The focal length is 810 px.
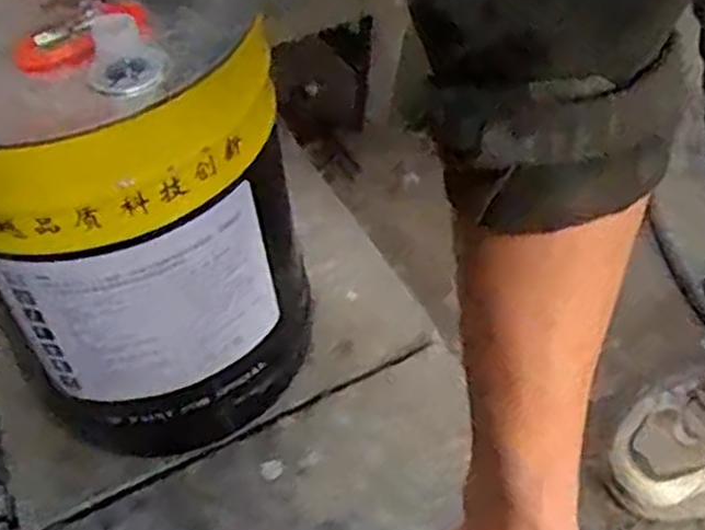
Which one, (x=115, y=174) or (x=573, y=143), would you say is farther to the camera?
(x=115, y=174)

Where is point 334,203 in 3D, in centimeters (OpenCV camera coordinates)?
(-1.8, -6.3, 81.6)

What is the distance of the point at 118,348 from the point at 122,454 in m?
0.139

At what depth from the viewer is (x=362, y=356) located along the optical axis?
734mm

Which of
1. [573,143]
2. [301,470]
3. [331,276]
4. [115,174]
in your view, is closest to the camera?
[573,143]

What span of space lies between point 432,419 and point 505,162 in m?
0.419

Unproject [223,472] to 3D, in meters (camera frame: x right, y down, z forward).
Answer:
(-0.104, 0.168, 0.671)

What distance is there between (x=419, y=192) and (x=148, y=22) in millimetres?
482

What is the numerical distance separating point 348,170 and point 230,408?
15.13 inches

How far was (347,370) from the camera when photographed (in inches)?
28.64

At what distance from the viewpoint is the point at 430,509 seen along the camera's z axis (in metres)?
0.620

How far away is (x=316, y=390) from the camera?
0.715m

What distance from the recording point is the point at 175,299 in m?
0.563

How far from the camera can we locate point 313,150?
0.963m

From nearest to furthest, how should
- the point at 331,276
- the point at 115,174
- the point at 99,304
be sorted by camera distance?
the point at 115,174
the point at 99,304
the point at 331,276

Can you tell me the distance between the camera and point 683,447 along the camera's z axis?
0.669 metres

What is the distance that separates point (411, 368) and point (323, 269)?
137mm

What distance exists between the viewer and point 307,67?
930 mm

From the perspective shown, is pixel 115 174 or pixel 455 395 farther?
pixel 455 395

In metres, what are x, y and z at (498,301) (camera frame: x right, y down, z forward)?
(0.058, 0.014, 0.319)

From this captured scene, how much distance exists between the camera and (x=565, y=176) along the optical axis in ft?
0.950

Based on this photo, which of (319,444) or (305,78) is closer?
(319,444)

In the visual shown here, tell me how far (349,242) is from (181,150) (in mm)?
338
